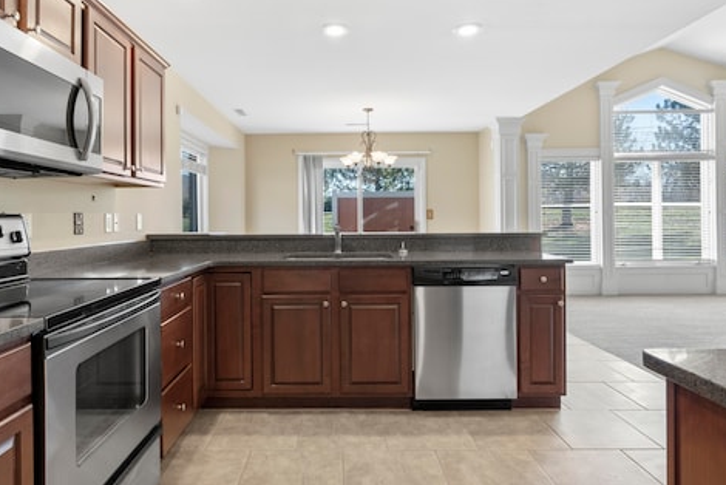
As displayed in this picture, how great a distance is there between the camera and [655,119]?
801 cm

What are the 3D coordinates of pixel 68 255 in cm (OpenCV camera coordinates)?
(-145, 6, 252)

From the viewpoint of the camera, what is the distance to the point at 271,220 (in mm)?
8054

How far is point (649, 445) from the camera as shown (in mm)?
2695

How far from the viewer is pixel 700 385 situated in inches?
34.2

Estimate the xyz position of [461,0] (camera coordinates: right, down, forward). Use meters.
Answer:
(0.58, -1.45, 3.15)

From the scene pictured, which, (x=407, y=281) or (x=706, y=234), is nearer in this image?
(x=407, y=281)

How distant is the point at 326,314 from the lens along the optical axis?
9.80 ft

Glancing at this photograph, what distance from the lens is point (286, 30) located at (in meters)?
3.59

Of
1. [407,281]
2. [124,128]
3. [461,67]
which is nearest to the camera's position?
[124,128]

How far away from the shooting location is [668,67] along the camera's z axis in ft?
26.0

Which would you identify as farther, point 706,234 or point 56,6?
point 706,234

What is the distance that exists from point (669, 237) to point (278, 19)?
7002mm

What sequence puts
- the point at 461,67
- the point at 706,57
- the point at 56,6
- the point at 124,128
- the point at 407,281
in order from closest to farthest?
the point at 56,6
the point at 124,128
the point at 407,281
the point at 461,67
the point at 706,57

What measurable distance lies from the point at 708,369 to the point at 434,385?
2.21 metres

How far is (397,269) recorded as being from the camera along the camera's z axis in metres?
3.00

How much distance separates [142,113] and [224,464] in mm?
1816

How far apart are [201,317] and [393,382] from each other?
1.13 m

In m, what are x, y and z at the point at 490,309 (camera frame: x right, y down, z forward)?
(0.70, 0.37, 2.99)

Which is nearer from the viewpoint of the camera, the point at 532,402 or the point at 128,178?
the point at 128,178

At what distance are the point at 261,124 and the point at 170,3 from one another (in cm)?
425

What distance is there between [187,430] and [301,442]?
63 centimetres

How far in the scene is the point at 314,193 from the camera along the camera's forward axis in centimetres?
820
